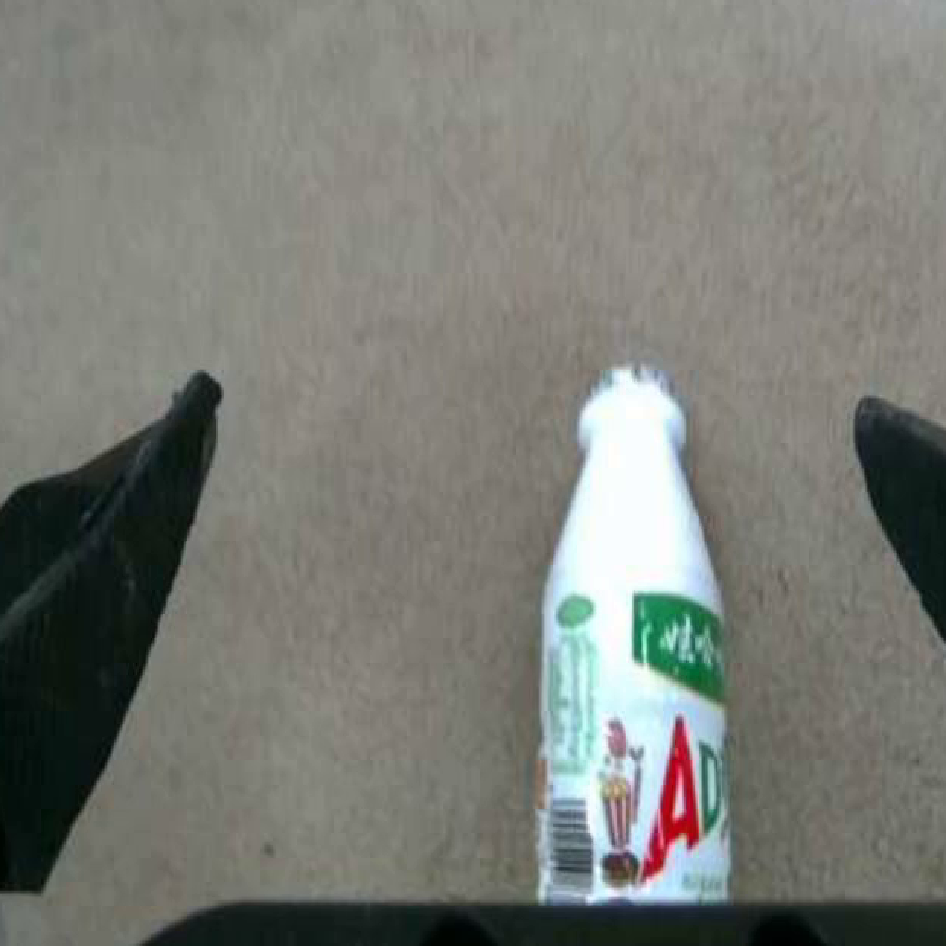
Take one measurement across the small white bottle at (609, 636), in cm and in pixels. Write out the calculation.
Real size ≈ 4.8 cm
Opposite edges: (543, 638), (724, 634)
Size in pixels = √((724 − 543)² + (638 − 634)²) = 181 px
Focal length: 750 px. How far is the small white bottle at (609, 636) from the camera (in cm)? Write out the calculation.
Depth = focal length × real size / size in pixels = 750 × 4.8 / 181 = 19.9 cm
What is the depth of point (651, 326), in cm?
25.8
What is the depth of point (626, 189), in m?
0.280
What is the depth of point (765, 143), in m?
0.281
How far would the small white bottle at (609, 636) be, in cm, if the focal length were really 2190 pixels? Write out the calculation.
Depth = focal length × real size / size in pixels = 2190 × 4.8 / 181 = 58.1 cm
